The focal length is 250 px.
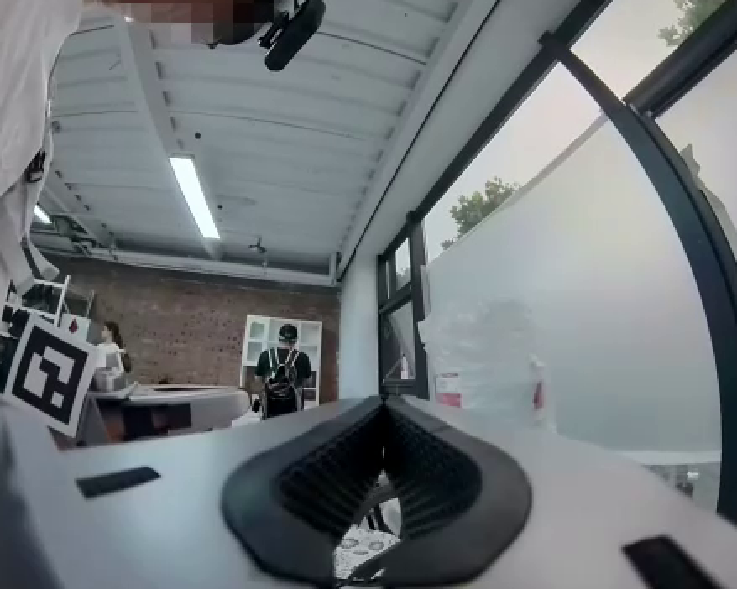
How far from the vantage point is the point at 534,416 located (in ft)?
1.395

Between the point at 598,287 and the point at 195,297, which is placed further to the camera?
the point at 195,297

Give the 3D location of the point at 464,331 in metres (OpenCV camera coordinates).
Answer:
(0.195, 0.078, 0.496)

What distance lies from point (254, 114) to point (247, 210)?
1.253 m

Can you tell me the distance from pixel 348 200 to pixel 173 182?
1.777 meters

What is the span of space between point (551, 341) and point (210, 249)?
3.622 m

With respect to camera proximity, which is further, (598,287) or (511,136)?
(511,136)

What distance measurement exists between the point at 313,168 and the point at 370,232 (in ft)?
2.828

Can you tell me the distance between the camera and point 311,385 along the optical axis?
3.270 m

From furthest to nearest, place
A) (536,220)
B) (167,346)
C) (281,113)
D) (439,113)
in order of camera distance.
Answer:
(167,346) > (281,113) > (439,113) > (536,220)

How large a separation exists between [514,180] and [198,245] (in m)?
3.869

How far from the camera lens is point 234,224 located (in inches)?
111.40

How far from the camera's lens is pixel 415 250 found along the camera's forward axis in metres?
2.052

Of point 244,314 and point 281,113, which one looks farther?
point 244,314

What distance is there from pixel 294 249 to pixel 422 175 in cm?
221.1

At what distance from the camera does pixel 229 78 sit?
3.983ft

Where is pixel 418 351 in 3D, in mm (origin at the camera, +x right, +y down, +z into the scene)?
(367, 424, 1829)

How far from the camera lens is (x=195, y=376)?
9.793ft

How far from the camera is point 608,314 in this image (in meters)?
0.646

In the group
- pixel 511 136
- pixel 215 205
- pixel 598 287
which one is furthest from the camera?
pixel 215 205

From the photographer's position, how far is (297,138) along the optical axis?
173.6cm

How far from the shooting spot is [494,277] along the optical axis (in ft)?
4.029

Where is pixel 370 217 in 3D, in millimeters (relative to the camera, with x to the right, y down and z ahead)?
(11, -763, 2432)
